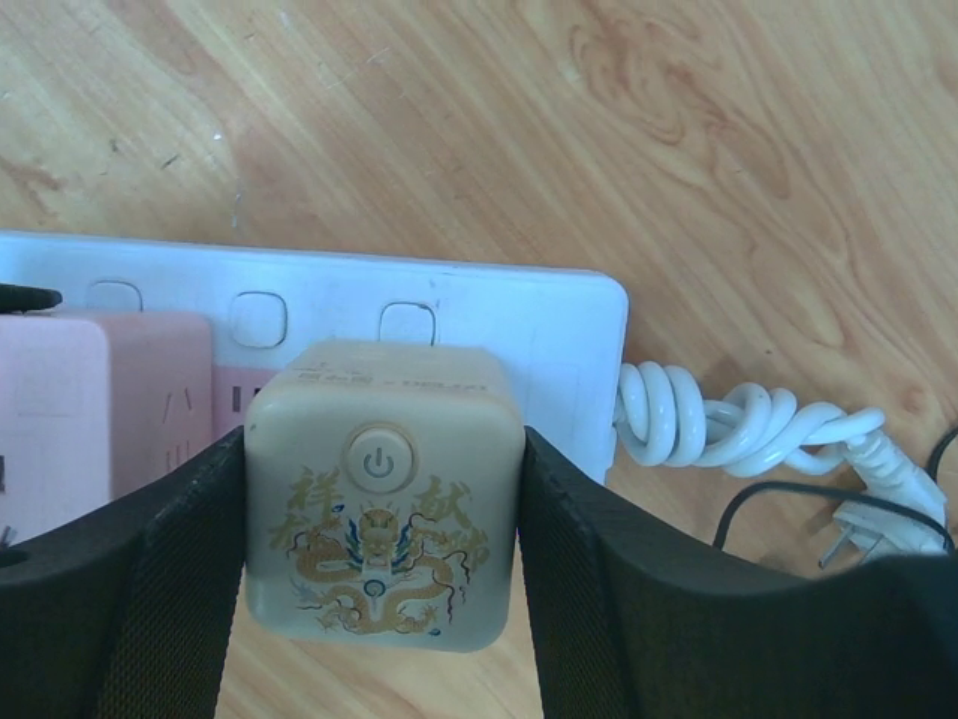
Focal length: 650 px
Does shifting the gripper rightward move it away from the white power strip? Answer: Yes
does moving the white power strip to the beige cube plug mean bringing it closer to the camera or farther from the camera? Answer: Closer
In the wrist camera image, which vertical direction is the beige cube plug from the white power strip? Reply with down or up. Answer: Down
